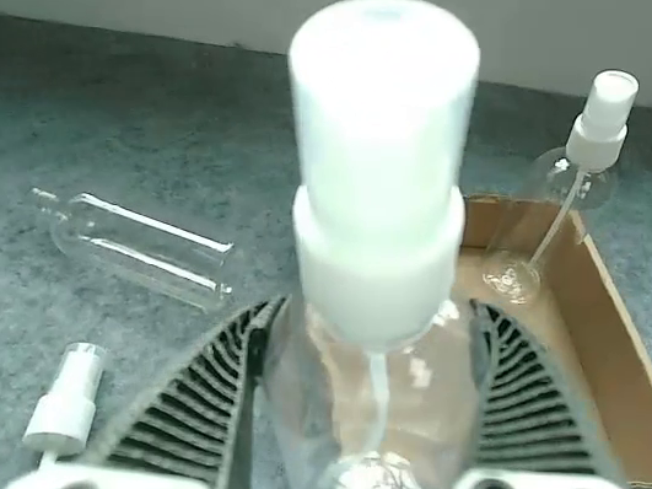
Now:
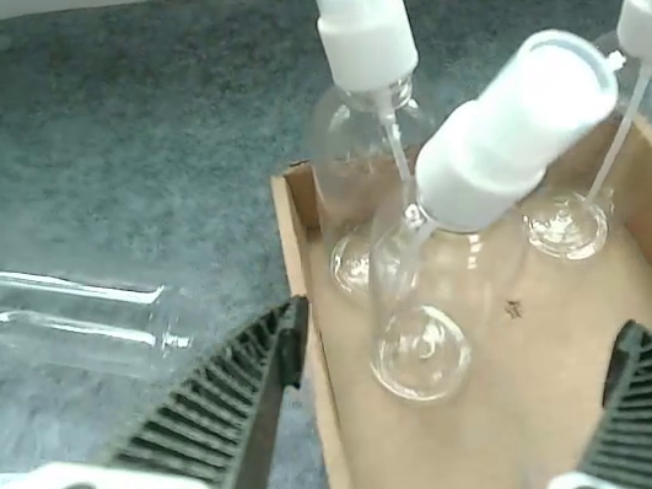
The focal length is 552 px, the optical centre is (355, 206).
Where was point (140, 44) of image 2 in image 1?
[224, 78]
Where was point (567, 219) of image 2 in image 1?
[513, 276]
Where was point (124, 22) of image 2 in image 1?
[214, 59]
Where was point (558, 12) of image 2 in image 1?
[539, 134]
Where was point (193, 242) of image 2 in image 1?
[241, 227]
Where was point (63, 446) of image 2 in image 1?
[124, 343]
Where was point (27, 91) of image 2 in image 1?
[132, 90]
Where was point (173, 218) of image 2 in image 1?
[229, 207]
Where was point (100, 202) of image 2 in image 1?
[176, 182]
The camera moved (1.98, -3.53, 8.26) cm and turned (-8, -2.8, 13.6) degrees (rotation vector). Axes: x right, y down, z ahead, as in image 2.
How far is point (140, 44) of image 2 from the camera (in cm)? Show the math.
Match in image 1: (224, 78)
Lens distortion: small
With the camera's turn undone = (224, 78) rotated by (8, 2.8, -13.6) degrees = (211, 29)
Parallax in x = 211 - 140 = 71 px
Pixels from centre = 211 - 355 = -144 px
Depth = (focal length * move right - pixels from centre * move ahead) / parallax = (552 * 1.98 - (-144) * 8.26) / 71 = (1092.96 - (-1189.44)) / 71 = 2282.4 / 71 = 32.1 cm
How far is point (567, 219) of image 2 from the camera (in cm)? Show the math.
Match in image 1: (513, 276)
Lens distortion: small
With the camera's turn undone = (513, 276) rotated by (8, 2.8, -13.6) degrees = (545, 157)
Parallax in y = 157 - 219 = -62 px
Pixels from centre = 157 - 206 = -49 px
Depth = (focal length * move down - pixels from centre * move ahead) / parallax = (552 * (-3.53) - (-49) * 8.26) / (-62) = (-1948.56 - (-404.74)) / (-62) = -1543.82 / (-62) = 24.9 cm
